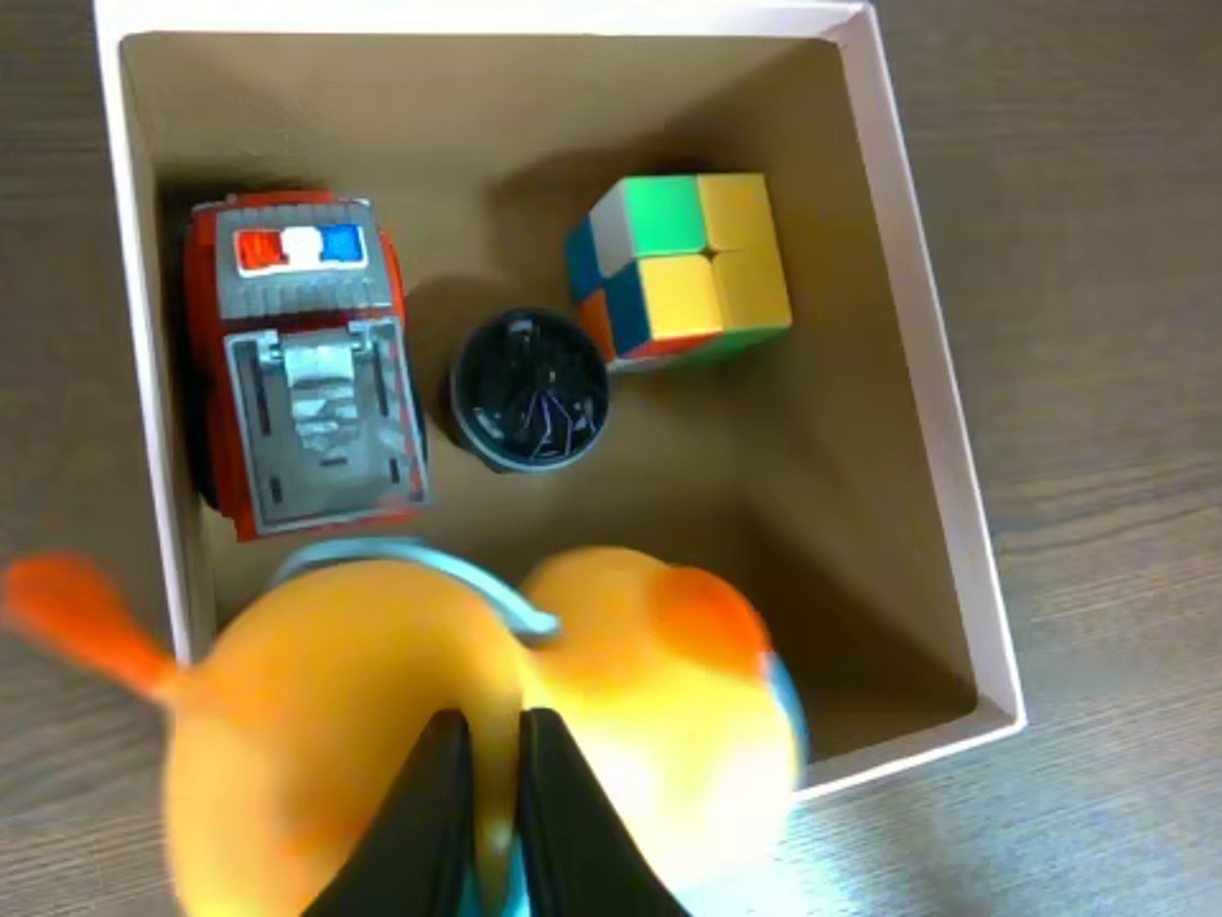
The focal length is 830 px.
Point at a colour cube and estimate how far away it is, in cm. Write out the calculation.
Pixel: (681, 294)
Edge pixels: (572, 280), (777, 256)
Size in pixels = √((777 - 572)² + (280 - 256)²) = 206 px
Real size ≈ 6.6 cm
Depth = focal length · real size / size in pixels = 830 · 6.6 / 206 = 26.6 cm
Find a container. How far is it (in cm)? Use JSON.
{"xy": [775, 472], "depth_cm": 27.6}
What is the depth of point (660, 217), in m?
0.247
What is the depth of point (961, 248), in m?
0.342
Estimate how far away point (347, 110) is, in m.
0.218
